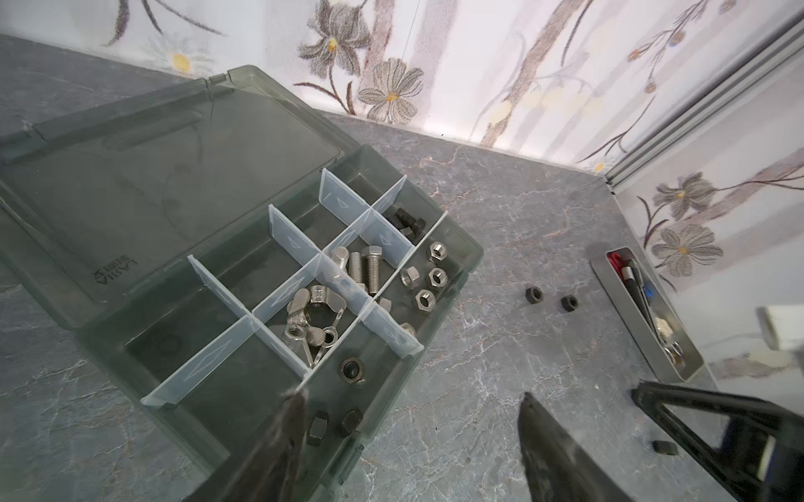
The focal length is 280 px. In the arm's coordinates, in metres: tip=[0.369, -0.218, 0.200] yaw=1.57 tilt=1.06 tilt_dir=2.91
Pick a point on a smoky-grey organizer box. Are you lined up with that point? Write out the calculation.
Smoky-grey organizer box: at (474, 254)
Going straight down, the gripper lands at: (328, 423)
Offset right in the image ≈ 0.147 m
Offset up in the image ≈ 0.165 m
Image right, in the arm's axes = (cos(yaw), sin(yaw)) = (cos(1.57), sin(1.57)) = (0.001, 1.000)
Image up, in the arm's axes = (-sin(yaw), cos(yaw)) = (-1.000, 0.001)
Move = offset right × image right + offset up × image up = 0.147 × (0.001, 1.000) + 0.165 × (-1.000, 0.001) = (-0.165, 0.147) m
Goal = tip + move = (0.369, -0.218) + (-0.165, 0.147) = (0.204, -0.071) m
Length of the move = √((-0.165)² + 0.147²) = 0.221 m
Lined up (within 0.02 m)? 0.221 ≥ 0.02, so no
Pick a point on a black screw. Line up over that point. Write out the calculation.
Black screw: at (407, 218)
Going straight down, the gripper lands at: (328, 423)
Offset right in the image ≈ 0.070 m
Offset up in the image ≈ 0.212 m
Image right, in the arm's axes = (cos(yaw), sin(yaw)) = (cos(1.57), sin(1.57)) = (0.001, 1.000)
Image up, in the arm's axes = (-sin(yaw), cos(yaw)) = (-1.000, 0.001)
Move = offset right × image right + offset up × image up = 0.070 × (0.001, 1.000) + 0.212 × (-1.000, 0.001) = (-0.212, 0.070) m
Goal = tip + move = (0.369, -0.218) + (-0.212, 0.070) = (0.157, -0.148) m
Length of the move = √((-0.212)² + 0.070²) = 0.223 m
Lined up before the move (within 0.02 m)? 0.223 ≥ 0.02, so no
